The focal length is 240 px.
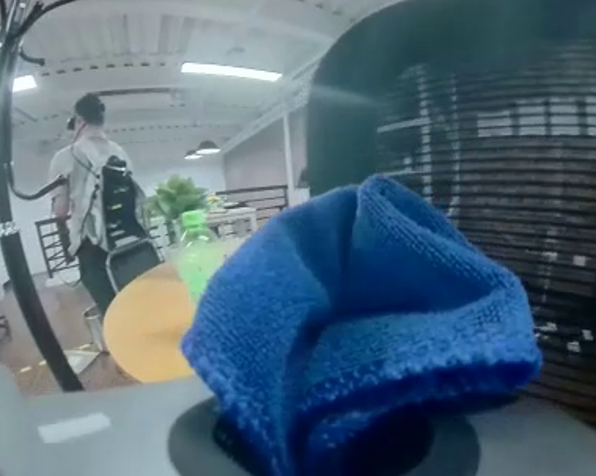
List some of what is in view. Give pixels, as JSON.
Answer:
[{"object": "blue cloth", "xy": [359, 329]}]

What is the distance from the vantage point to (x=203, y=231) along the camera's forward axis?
33.8 centimetres

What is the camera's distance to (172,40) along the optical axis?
7.695 feet

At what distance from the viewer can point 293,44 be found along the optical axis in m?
2.744

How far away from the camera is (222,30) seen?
2337 millimetres

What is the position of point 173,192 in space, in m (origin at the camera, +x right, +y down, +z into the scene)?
(-0.336, -0.121, 0.608)

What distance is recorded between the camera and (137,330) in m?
0.414

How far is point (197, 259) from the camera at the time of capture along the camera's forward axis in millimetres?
331

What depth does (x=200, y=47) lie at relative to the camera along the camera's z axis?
2.657 meters

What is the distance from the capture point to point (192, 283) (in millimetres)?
338
